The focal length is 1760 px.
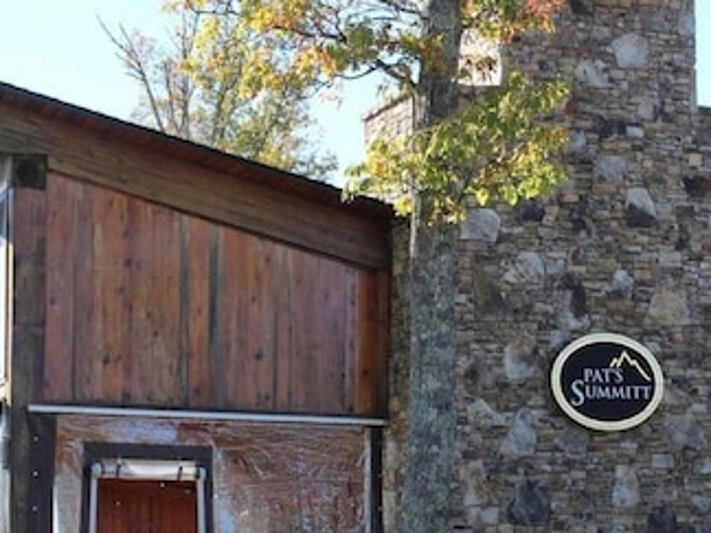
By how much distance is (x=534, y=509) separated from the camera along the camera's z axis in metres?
14.6

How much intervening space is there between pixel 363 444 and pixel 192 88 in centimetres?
1429

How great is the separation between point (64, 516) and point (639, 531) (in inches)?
188

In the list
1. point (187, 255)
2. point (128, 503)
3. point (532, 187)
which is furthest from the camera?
point (128, 503)

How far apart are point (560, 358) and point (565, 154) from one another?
1782 millimetres

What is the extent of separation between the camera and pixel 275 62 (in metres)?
13.4

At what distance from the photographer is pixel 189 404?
14.6 m

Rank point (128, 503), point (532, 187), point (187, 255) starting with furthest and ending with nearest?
point (128, 503), point (187, 255), point (532, 187)

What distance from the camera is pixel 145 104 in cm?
2893

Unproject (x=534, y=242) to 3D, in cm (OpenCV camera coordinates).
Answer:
(152, -21, 1499)

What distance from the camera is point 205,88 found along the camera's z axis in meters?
28.1

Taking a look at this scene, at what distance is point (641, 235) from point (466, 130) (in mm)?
3777

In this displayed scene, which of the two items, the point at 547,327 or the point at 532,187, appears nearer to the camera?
the point at 532,187

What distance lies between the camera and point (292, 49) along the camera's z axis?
526 inches

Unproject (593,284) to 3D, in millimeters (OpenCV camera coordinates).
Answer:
(2044, 148, 15085)

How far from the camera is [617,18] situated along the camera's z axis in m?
15.6

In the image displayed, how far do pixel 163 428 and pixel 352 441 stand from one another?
64.9 inches

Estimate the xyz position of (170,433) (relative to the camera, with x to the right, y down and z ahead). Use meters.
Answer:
(-1.53, 1.38, 14.61)

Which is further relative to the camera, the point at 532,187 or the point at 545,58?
the point at 545,58

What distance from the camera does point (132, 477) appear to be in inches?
576

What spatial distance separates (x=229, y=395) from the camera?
14.8m

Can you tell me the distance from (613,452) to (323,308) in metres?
2.77

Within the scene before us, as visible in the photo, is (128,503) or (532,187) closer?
(532,187)
